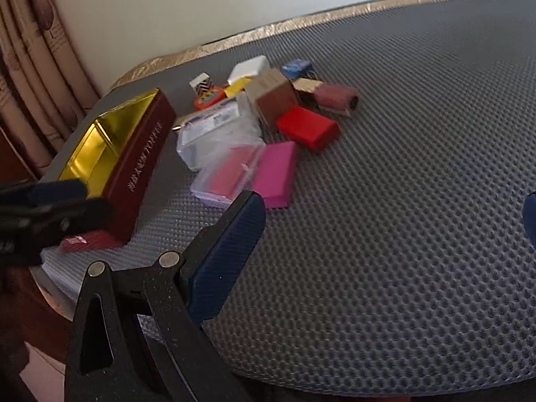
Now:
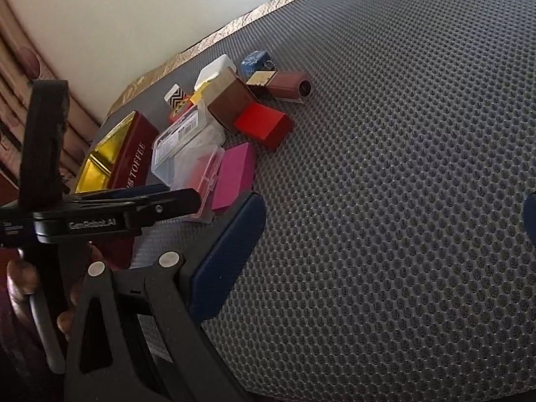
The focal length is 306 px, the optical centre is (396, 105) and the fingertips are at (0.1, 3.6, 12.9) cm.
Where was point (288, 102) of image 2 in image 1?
[333, 112]
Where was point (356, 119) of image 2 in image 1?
[396, 136]
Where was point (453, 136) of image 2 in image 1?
[480, 159]
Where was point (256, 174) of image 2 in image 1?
[298, 172]
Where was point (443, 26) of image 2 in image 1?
[476, 67]
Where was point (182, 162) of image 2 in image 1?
[209, 149]
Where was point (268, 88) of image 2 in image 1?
[315, 96]
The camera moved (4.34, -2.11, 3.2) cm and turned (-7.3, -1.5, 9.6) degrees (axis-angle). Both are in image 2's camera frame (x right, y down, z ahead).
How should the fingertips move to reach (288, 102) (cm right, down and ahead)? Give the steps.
Same point in image 1: (333, 112)
Lens distortion: too large to triangulate
Estimated depth ≈ 28.7 cm
Right of the camera ≈ -10.5 cm
Down from the camera ≈ -0.3 cm
Offset = (right, down, depth) - fingertips = (-10.5, -0.3, 28.7) - (0.1, 3.6, 12.9) = (-10.6, -3.9, 15.8) cm
Between the fingers? no
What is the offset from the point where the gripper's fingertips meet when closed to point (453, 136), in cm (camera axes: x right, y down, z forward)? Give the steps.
Same point in image 1: (480, 159)
Lens distortion: too large to triangulate
Estimated depth ≈ 20.5 cm
Right of the camera = (x - centre x) * depth / focal length = (453 - 396) * 20.5 / 306 = 3.8 cm
Down from the camera = (y - centre y) * depth / focal length = (136 - 105) * 20.5 / 306 = 2.1 cm
Offset = (right, down, depth) - fingertips = (3.8, 2.1, 20.5) - (0.1, 3.6, 12.9) = (3.7, -1.5, 7.6) cm
Between the fingers? no
